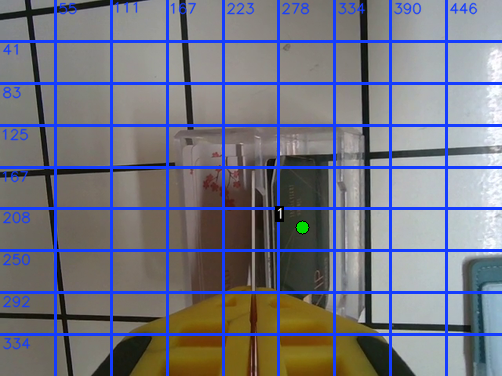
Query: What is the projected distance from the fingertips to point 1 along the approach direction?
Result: 0.055 metres
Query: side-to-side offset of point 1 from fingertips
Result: Right by 0.023 metres
